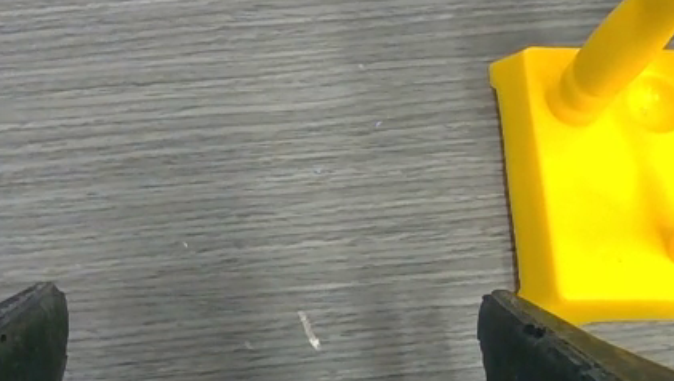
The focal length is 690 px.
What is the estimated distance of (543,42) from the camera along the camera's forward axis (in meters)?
0.219

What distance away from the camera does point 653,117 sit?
0.640ft

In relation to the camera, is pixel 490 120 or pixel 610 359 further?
pixel 490 120

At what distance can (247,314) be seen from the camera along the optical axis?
0.586ft

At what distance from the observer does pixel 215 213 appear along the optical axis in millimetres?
188

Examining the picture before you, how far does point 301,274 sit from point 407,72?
7.0 cm

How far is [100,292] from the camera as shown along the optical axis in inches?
6.95

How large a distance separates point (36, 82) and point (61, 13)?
0.079 feet

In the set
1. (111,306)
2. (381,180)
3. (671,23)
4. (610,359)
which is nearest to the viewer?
(610,359)

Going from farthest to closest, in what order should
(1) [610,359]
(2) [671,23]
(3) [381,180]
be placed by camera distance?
(3) [381,180] > (2) [671,23] > (1) [610,359]

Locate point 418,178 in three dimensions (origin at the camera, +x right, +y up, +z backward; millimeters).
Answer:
(23, 3, -198)

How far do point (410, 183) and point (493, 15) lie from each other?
6.4 cm

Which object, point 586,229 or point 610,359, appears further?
point 586,229

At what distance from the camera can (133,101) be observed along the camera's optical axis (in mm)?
197

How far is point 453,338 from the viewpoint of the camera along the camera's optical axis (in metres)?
0.182

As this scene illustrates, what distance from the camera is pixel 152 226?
7.27 inches

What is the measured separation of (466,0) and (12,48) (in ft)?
0.456

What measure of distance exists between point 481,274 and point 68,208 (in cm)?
11.4

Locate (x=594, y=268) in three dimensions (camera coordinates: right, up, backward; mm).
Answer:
(64, -20, -177)

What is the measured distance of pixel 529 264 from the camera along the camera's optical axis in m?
0.184

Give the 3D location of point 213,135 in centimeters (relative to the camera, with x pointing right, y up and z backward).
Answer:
(-3.5, 1.6, -19.6)

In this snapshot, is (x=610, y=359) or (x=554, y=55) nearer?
(x=610, y=359)

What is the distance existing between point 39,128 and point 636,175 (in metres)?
0.163
